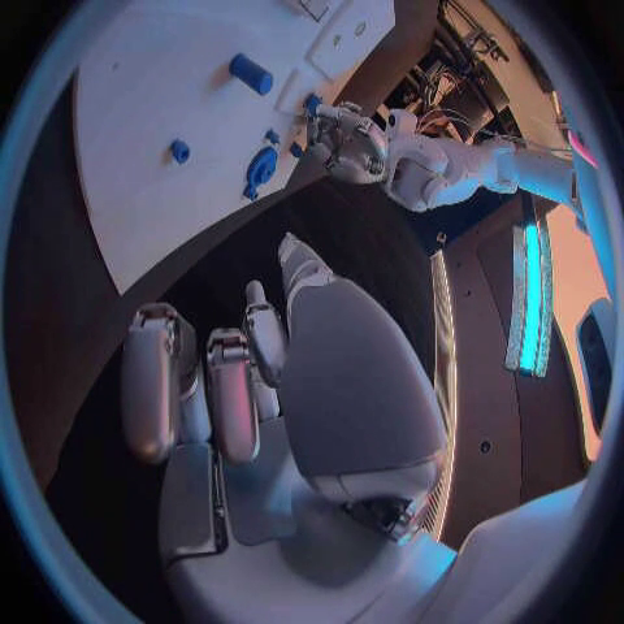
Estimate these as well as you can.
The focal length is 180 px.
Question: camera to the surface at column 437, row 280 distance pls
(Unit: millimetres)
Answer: Approximately 1963 millimetres.

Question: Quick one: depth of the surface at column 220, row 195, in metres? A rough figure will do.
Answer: Close to 0.21 metres.

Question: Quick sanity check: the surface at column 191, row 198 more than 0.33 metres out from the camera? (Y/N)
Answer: N

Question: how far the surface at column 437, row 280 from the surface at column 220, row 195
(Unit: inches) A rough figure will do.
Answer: Roughly 101 inches in a straight line.

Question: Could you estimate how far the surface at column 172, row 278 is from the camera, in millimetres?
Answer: The depth is 248 millimetres.

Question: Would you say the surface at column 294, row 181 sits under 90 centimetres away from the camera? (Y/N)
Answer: Y

